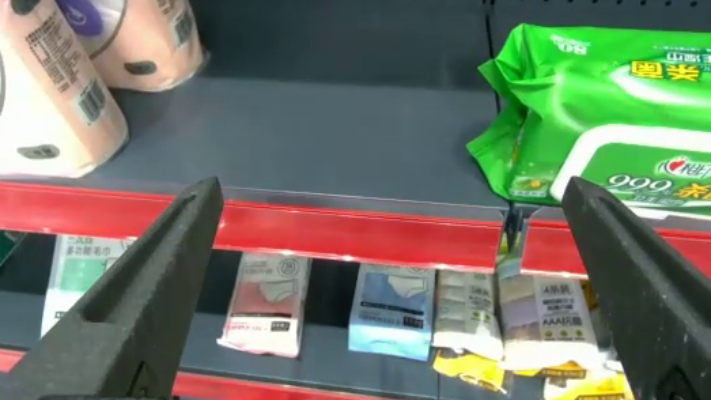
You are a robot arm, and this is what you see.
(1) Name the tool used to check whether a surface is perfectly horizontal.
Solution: A spirit level.
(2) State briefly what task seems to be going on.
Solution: The gripper seems to be approaching the shelves to pick or place a packaged product.
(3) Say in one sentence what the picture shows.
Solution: A gripper's view of grey shelves with red edging, stocked with packaged household and personal goods.
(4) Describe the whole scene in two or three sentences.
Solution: Two dark gripper fingers reach in from the lower corners toward grey store shelves with red front edges. The upper shelf holds pale pink cylindrical packages on the left and a bright green wipes pack on the right. The lower shelf has a row of small packets in green, pink, blue, white and yellow.
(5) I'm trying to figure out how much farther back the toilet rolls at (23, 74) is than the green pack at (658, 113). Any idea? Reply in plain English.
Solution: 1.9 inches, approximately.
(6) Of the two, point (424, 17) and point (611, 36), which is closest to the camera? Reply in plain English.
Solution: Looks like point (611, 36).
